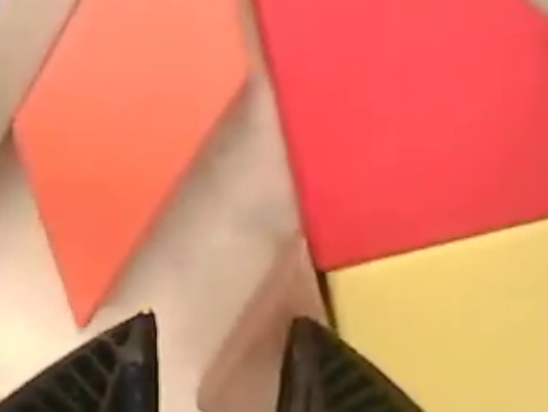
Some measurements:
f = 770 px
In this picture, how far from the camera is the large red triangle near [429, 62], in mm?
The depth is 113mm.

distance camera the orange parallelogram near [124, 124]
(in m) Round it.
Maybe 0.11m.

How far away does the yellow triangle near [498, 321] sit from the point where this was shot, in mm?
Somewhere near 129mm.

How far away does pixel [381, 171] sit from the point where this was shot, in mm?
118mm or so.

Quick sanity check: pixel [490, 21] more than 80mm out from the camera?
yes

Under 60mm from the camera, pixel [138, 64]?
no

